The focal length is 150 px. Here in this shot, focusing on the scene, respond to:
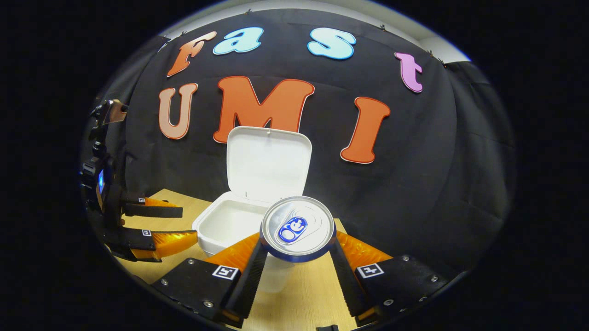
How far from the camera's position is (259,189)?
32.7 cm

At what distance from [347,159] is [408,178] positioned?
0.337 meters

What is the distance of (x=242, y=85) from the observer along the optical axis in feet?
1.274

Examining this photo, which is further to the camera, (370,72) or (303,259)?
(370,72)

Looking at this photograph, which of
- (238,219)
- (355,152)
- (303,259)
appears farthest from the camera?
(355,152)

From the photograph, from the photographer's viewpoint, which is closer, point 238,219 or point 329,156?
point 238,219

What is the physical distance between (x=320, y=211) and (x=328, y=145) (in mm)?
407

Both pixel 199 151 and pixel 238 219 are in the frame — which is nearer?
pixel 238 219

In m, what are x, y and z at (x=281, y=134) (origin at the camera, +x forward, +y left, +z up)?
(0.277, 0.028, 0.076)

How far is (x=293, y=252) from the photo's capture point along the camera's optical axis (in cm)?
9.9

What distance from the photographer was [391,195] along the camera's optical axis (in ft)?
1.817

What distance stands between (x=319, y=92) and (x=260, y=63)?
23.9cm

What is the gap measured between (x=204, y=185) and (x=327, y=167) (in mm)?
551

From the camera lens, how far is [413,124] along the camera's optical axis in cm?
44.6

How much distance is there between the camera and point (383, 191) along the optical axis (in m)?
0.567

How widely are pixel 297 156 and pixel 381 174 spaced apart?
432mm

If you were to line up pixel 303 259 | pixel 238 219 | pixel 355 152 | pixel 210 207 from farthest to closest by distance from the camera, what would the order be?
pixel 355 152, pixel 238 219, pixel 210 207, pixel 303 259

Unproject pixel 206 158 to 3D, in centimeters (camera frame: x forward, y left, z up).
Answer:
(52.2, 36.7, 5.1)

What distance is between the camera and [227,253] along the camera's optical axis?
3.48 inches

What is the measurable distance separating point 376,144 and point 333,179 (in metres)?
0.224

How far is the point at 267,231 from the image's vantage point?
111 mm

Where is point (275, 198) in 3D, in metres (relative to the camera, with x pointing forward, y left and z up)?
(0.334, 0.046, -0.077)

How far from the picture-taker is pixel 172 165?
543 mm
